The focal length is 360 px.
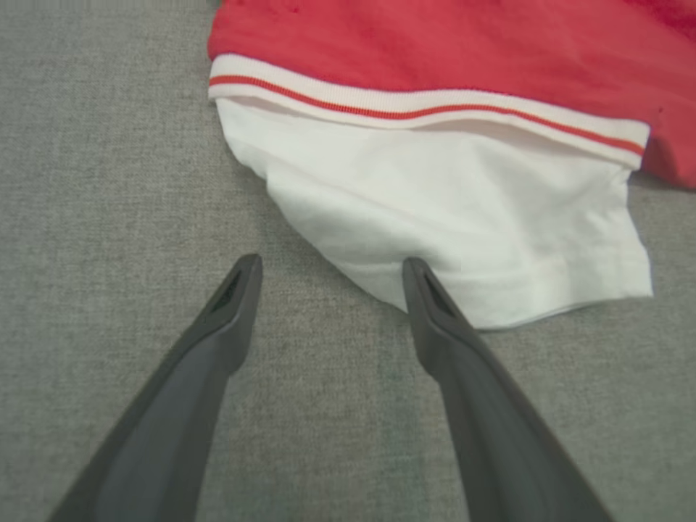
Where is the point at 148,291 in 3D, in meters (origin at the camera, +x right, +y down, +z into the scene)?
(-0.059, 0.009, 0.100)

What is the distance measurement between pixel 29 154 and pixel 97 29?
6.8 cm

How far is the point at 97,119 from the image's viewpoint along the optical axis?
0.384 feet

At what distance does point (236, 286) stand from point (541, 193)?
0.343ft

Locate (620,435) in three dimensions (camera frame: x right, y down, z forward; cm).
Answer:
(8.9, 5.7, 12.0)

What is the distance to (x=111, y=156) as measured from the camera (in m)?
0.113

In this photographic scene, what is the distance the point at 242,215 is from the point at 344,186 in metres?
0.035

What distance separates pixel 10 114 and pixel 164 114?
0.177ft

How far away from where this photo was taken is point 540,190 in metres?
0.123

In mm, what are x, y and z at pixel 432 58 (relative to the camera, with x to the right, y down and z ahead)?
(34, -83, 144)

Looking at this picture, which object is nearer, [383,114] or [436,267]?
[436,267]

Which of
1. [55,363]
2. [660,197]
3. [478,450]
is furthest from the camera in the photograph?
[660,197]

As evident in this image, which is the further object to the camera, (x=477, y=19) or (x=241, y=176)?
(x=477, y=19)

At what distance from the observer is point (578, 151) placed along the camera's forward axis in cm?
12.0

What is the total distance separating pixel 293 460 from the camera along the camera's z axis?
97 millimetres

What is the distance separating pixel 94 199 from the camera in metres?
0.106

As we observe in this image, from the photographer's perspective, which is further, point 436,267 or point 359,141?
point 359,141

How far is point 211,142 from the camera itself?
0.401 ft

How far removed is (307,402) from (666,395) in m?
0.125

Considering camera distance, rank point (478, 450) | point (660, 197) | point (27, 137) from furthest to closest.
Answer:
point (660, 197)
point (27, 137)
point (478, 450)

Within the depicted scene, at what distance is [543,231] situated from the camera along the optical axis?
0.414 ft

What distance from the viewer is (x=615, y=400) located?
4.81 inches

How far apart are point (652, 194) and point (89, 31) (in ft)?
0.811
